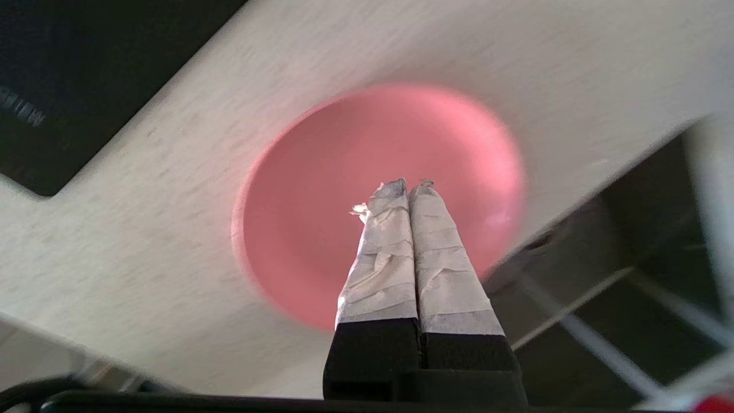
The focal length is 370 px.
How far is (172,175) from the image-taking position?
9.67 inches

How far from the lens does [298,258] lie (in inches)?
11.60

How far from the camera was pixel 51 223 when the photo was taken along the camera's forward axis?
23.7 centimetres

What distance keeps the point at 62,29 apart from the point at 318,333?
10.95 inches

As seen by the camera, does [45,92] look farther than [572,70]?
No

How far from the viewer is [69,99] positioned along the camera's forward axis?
211 mm

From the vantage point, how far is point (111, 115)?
22.0 cm

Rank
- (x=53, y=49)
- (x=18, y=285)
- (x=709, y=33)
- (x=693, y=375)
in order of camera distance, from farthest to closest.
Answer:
1. (x=693, y=375)
2. (x=709, y=33)
3. (x=18, y=285)
4. (x=53, y=49)

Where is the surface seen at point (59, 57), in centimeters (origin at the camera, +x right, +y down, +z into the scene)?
(-16.7, -8.3, 20.1)

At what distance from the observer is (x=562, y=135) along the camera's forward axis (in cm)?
32.2

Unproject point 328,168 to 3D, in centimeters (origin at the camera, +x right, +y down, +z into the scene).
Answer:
(-2.8, -3.0, 27.1)

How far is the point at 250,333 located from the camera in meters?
0.317

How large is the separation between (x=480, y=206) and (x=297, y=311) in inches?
6.72

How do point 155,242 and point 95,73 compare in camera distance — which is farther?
point 155,242

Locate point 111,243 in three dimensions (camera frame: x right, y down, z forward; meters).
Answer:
(-0.174, 0.023, 0.252)

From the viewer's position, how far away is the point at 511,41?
0.890 feet

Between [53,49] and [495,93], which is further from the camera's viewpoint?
[495,93]

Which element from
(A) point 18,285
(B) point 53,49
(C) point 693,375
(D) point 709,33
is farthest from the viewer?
(C) point 693,375

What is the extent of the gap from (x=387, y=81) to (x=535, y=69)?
12.1 cm

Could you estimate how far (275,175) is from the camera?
0.256 m

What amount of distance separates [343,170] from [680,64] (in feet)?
1.027

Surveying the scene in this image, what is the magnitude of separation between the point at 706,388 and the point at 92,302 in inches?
33.65

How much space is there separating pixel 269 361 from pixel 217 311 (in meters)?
0.074
